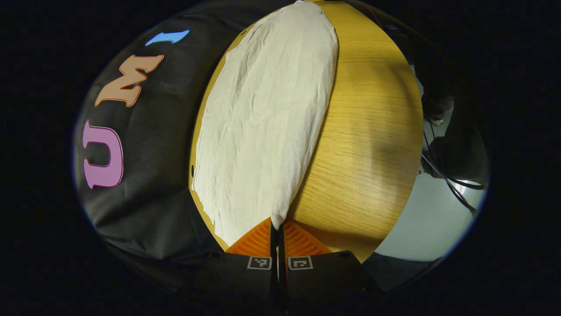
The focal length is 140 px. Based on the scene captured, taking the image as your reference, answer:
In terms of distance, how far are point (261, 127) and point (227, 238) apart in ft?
0.827

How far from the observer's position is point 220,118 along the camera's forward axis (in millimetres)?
262

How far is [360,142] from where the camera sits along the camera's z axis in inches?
3.38

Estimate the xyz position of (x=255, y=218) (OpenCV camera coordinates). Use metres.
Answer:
(-0.031, 0.084, 0.163)

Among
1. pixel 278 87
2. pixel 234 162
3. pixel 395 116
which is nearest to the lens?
pixel 395 116

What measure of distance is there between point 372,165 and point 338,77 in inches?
3.41

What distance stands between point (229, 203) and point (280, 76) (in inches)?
9.05

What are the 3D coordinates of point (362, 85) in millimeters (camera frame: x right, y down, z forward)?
(64, -66, 80)

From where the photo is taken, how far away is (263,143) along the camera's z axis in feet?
0.514

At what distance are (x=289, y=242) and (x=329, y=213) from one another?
0.133 feet

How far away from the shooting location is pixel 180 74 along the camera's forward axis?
402 millimetres

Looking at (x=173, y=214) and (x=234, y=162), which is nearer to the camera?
(x=234, y=162)

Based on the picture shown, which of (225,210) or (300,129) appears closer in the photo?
(300,129)

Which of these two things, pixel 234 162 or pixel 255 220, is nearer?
pixel 255 220

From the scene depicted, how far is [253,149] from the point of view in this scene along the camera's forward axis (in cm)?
17.1

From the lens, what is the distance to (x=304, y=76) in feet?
0.377

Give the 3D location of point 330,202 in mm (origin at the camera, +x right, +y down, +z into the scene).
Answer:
(40, 37, 101)

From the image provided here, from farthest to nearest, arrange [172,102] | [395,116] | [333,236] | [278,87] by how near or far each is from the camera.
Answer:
[172,102]
[278,87]
[333,236]
[395,116]

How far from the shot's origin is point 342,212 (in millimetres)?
92

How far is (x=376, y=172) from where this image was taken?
7.7cm

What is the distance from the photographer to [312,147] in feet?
0.367

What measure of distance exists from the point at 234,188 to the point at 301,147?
5.46 inches

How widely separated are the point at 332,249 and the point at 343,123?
11.9 cm
